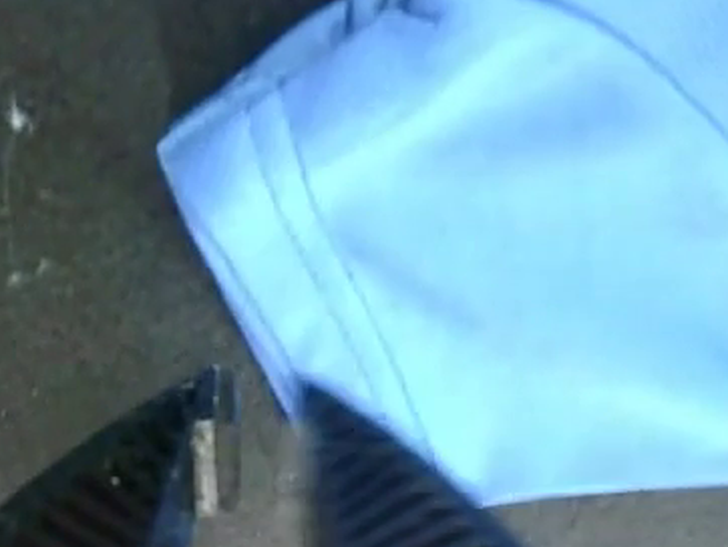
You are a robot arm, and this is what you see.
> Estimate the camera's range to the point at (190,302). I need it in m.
0.169 metres
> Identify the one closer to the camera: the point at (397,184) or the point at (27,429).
The point at (397,184)
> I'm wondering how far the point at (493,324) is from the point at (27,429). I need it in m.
0.110 metres
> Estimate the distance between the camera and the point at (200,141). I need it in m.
0.138 metres
